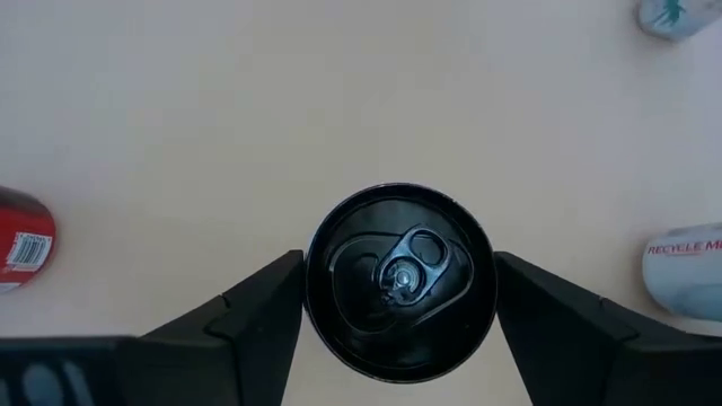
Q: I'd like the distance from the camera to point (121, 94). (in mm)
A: 260
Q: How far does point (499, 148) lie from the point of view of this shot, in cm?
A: 28.7
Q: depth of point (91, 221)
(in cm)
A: 23.9
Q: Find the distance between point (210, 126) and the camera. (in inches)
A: 10.3
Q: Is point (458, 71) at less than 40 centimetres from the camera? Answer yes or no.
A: Yes.
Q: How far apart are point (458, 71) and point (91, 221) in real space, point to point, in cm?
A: 29.0
